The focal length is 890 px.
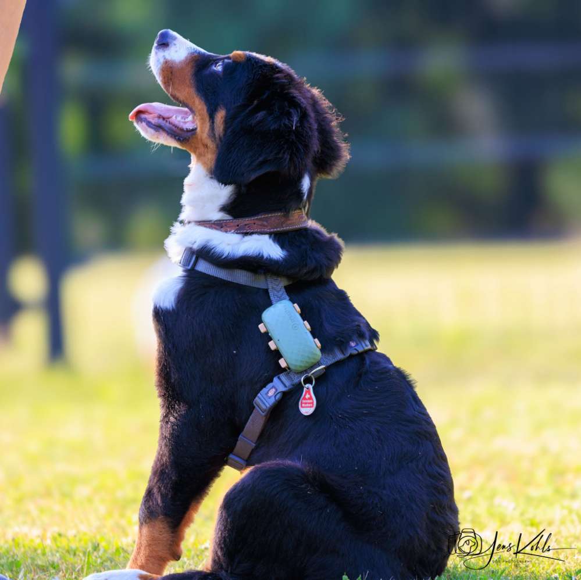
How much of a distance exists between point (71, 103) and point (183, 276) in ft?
67.8

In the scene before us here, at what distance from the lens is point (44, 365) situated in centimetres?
1043

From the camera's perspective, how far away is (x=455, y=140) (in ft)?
73.9

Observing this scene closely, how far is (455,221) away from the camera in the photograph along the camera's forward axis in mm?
24094

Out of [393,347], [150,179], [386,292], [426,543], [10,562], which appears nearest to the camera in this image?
[426,543]

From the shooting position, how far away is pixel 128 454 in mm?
5891

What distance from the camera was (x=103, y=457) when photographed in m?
5.86

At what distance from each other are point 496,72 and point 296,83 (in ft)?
61.7

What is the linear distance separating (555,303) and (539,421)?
653 cm

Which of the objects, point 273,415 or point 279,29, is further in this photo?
point 279,29

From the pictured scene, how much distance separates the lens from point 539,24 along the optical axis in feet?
76.3

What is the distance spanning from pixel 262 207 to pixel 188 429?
86 cm

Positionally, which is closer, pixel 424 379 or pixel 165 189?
pixel 424 379

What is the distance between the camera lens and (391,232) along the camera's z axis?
22609 millimetres

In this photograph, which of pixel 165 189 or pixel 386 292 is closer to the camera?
pixel 386 292

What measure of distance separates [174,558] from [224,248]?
1.08m

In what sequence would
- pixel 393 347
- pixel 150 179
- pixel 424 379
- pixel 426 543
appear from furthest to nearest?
pixel 150 179
pixel 393 347
pixel 424 379
pixel 426 543

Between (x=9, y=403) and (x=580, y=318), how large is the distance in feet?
23.1

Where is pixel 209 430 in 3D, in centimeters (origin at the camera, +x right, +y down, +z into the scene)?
(-27, 48, 303)

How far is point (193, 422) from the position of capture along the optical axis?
9.95 feet

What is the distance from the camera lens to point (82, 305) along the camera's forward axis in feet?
52.0

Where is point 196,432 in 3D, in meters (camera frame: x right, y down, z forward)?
(-0.32, 0.48, 3.03)

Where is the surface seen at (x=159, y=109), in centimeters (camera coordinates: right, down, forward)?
(-53, -73, 360)
